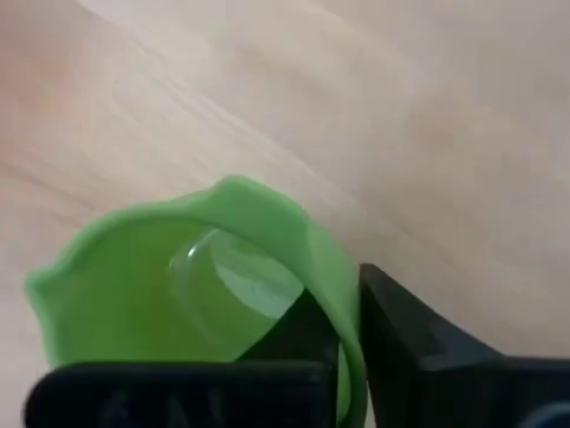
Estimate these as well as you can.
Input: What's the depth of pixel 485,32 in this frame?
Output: 0.120 metres
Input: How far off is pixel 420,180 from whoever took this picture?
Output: 0.122 metres
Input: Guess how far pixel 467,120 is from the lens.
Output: 0.120 metres
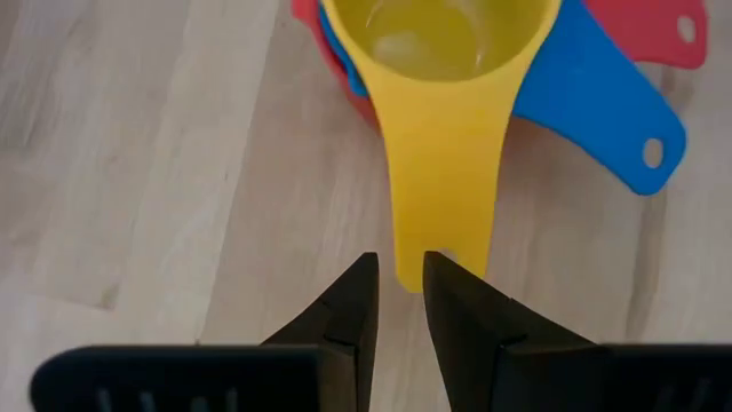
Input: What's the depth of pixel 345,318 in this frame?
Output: 0.067 metres
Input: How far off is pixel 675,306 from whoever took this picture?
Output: 0.158 metres
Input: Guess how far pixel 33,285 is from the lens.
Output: 0.181 metres
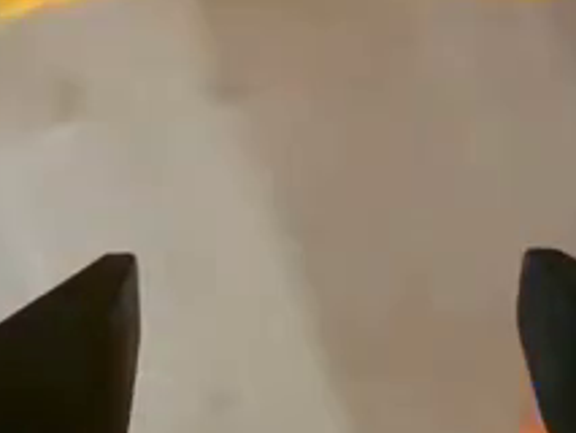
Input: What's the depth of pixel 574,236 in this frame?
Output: 0.172 metres
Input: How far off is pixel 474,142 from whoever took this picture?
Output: 0.177 metres
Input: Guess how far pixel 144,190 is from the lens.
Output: 0.229 metres
